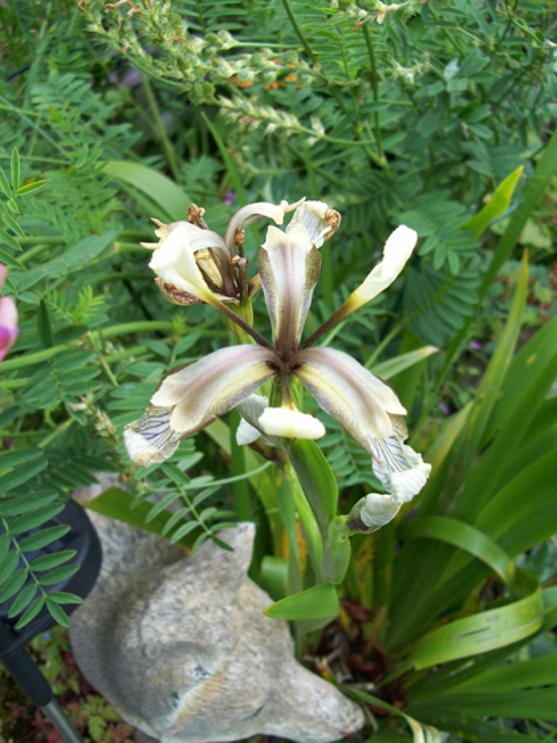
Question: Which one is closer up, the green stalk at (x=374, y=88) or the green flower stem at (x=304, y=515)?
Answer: The green flower stem is closest.

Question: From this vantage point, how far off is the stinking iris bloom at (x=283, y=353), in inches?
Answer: Estimated at 8.8in.

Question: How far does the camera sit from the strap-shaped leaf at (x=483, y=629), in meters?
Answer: The camera is 0.317m from the strap-shaped leaf at (x=483, y=629).

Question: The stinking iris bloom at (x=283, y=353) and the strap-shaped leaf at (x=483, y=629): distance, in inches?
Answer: Approximately 6.2in.

